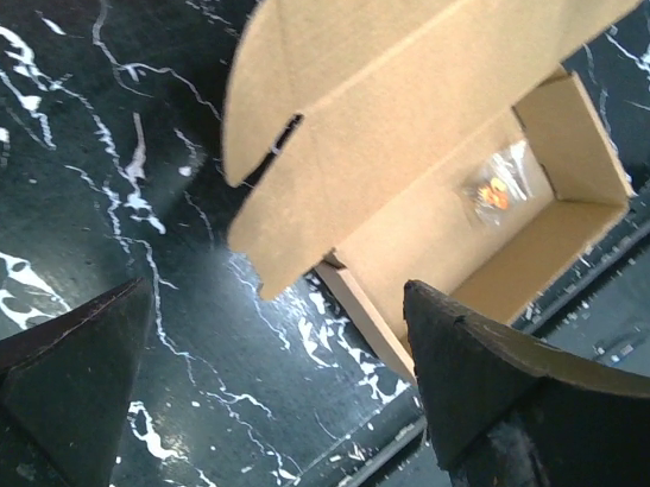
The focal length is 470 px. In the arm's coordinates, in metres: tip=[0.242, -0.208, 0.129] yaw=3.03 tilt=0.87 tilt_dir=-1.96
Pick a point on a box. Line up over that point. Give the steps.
Box: pixel (415, 51)
Going straight down, the gripper lands at: (212, 253)
Gap right in the image ≈ 0.057 m
Gap up in the image ≈ 0.085 m
Image right, in the arm's axes = (cos(yaw), sin(yaw)) = (cos(3.03), sin(3.03)) = (-0.994, 0.111)
Image up, in the arm's axes = (-sin(yaw), cos(yaw)) = (-0.111, -0.994)
Move = gap right · image right + gap up · image up = 0.057 · (-0.994, 0.111) + 0.085 · (-0.111, -0.994) = (-0.066, -0.078) m
New position = tip + move = (0.242, -0.208) + (-0.066, -0.078) = (0.176, -0.286) m
Length of the move = √((-0.066)² + (-0.078)²) = 0.102 m
Lined up to begin with (within 0.02 m)? 0.102 ≥ 0.02, so no
